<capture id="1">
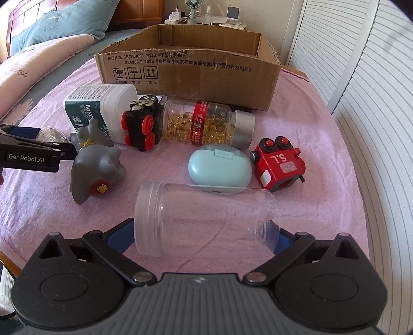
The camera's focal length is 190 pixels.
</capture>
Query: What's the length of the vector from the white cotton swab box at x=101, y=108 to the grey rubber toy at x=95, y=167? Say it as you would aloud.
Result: six centimetres
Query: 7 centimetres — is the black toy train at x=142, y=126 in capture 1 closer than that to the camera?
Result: no
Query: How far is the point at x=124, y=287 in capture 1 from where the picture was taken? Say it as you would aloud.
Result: five centimetres
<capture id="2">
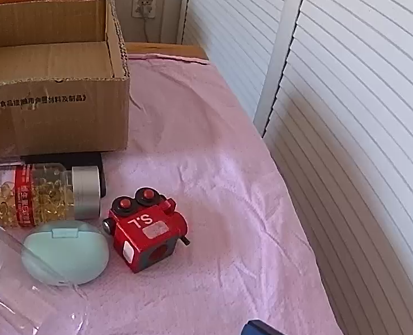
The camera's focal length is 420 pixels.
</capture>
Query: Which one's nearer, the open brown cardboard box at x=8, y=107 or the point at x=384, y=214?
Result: the open brown cardboard box at x=8, y=107
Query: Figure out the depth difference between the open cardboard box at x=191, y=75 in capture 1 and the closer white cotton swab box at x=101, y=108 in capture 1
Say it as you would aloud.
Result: six centimetres
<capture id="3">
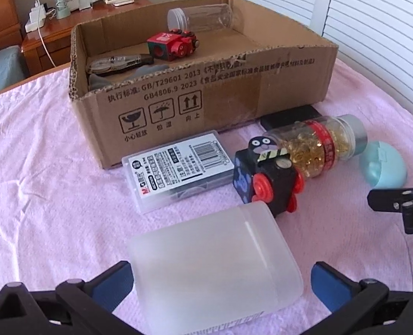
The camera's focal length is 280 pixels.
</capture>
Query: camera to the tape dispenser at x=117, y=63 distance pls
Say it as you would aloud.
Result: thirty-two centimetres
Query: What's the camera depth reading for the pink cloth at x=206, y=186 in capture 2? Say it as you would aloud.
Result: thirty-seven centimetres
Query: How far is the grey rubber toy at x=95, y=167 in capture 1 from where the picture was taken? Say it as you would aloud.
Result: fourteen centimetres
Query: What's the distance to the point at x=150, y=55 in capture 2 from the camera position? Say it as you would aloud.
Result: fifty-five centimetres
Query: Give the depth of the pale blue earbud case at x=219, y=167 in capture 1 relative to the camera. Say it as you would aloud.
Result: seventeen centimetres
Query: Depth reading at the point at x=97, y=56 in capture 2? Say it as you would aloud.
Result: fifty centimetres
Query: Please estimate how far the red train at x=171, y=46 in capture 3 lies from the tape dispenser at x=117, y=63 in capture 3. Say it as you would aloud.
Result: seven centimetres
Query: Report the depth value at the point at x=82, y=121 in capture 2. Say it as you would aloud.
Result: thirty-four centimetres
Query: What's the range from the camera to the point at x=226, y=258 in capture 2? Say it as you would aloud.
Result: thirty-one centimetres
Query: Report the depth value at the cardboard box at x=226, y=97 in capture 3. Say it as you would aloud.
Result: twenty-three centimetres
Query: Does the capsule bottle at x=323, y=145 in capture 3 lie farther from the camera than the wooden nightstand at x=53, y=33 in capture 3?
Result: no
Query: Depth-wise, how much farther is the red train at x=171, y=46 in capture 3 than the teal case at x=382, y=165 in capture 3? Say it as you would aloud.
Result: twelve centimetres
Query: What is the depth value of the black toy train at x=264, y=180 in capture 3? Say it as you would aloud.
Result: sixteen centimetres
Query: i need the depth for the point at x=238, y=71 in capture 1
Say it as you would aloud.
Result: twenty centimetres
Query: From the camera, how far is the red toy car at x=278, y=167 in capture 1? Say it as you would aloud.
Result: sixteen centimetres
